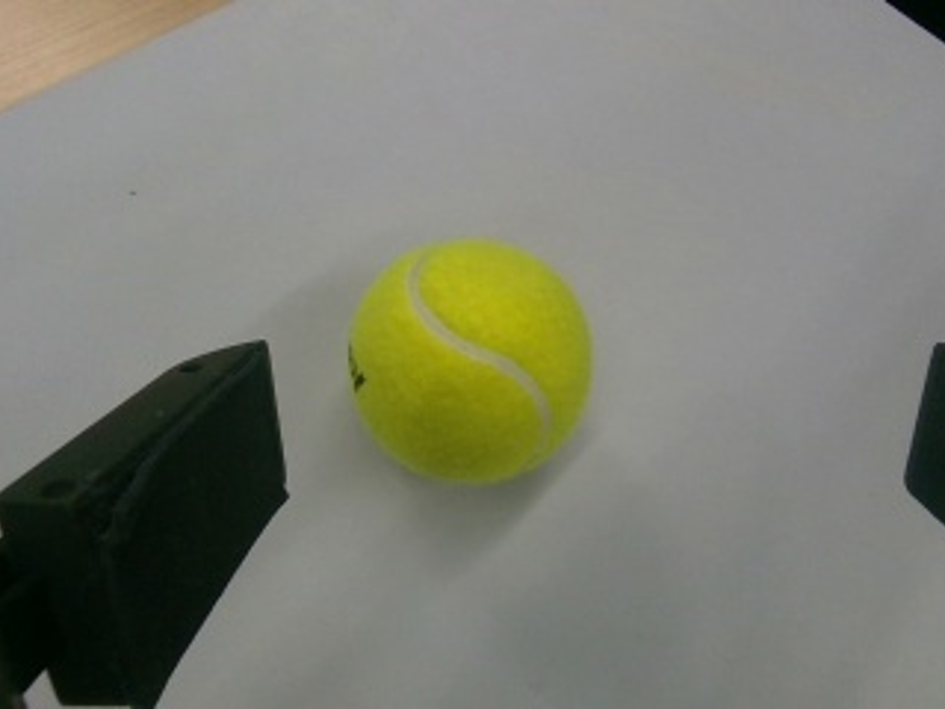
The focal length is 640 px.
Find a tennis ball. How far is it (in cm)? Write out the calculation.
Position in the image: (471, 335)
Opposite edges: (349, 361), (589, 361)
Apparent span = 589 - 349 = 240 px
Real span ≈ 6.0 cm
Distance = focal length · real span / apparent span = 640 · 6.0 / 240 = 16.0 cm
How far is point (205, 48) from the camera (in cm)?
24.0
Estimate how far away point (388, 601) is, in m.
0.180
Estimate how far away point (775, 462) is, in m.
0.227
